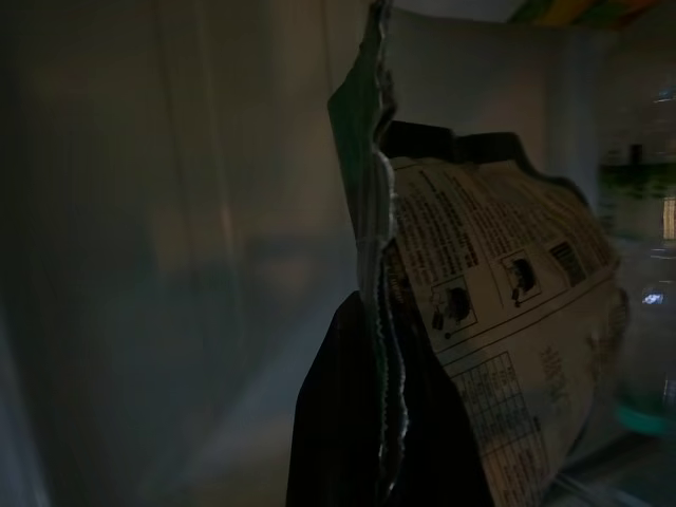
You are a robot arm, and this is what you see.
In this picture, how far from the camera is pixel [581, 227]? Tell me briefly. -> The scene depth at pixel [581, 227] is 154 mm.
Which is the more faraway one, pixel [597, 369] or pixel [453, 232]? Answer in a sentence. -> Of pixel [597, 369] and pixel [453, 232], the camera is farther from pixel [597, 369].
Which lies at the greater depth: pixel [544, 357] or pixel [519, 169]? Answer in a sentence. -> From the camera's viewpoint, the farther of pixel [544, 357] and pixel [519, 169] is pixel [519, 169].
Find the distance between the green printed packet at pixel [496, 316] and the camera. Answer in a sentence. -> The green printed packet at pixel [496, 316] has a depth from the camera of 115 mm.
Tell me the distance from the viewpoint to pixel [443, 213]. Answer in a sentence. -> From where the picture was taken, pixel [443, 213] is about 117 mm away.
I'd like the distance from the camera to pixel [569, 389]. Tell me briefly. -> Measured from the camera, pixel [569, 389] is 125 mm away.
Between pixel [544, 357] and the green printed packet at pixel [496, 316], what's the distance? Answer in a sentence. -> The direct distance between pixel [544, 357] and the green printed packet at pixel [496, 316] works out to 20 mm.
